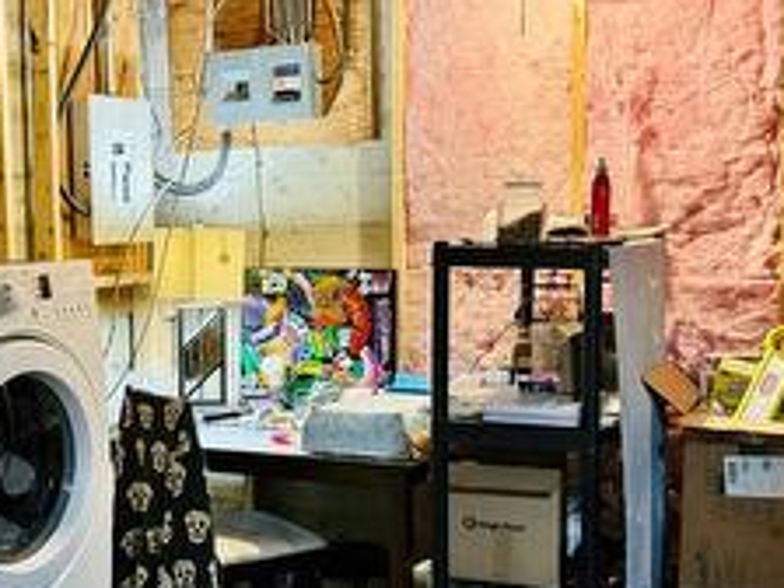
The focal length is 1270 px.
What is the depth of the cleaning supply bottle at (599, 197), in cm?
323.0
